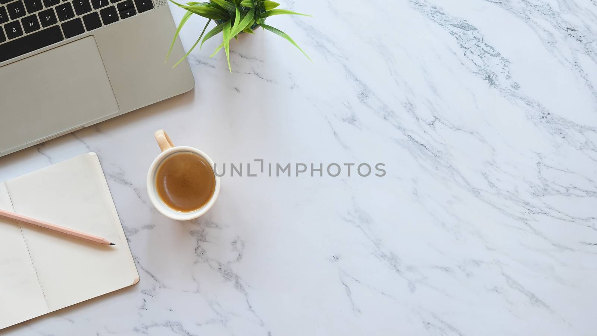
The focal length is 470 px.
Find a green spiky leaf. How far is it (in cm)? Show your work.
Position in the image: (178, 31)
Opposite edges: (163, 62), (188, 11)
Size in the image = sqrt((188 - 163)^2 + (62 - 11)^2) = 57 px
Actual size ≈ 4.8 cm
Distance from the camera = focal length * actual size / size in the image = 470 * 4.8 / 57 = 39.6 cm
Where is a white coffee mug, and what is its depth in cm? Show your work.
Position in the image: (152, 179)
Opposite edges: (160, 130), (190, 219)
Size in the image = sqrt((190 - 160)^2 + (219 - 130)^2) = 94 px
Actual size ≈ 8.8 cm
Distance from the camera = focal length * actual size / size in the image = 470 * 8.8 / 94 = 44.0 cm
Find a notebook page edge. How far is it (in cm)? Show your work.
Position in the image: (113, 212)
Opposite edges: (92, 152), (138, 281)
Size in the image = sqrt((138 - 92)^2 + (281 - 152)^2) = 137 px
Actual size ≈ 13.9 cm
Distance from the camera = focal length * actual size / size in the image = 470 * 13.9 / 137 = 47.7 cm
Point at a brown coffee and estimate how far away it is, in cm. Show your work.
Position in the image: (185, 182)
Opposite edges: (161, 163), (209, 200)
Size in the image = sqrt((209 - 161)^2 + (200 - 163)^2) = 61 px
Actual size ≈ 5.9 cm
Distance from the camera = focal length * actual size / size in the image = 470 * 5.9 / 61 = 45.5 cm
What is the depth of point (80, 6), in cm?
44.5
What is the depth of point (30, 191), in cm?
47.6
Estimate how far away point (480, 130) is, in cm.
48.7
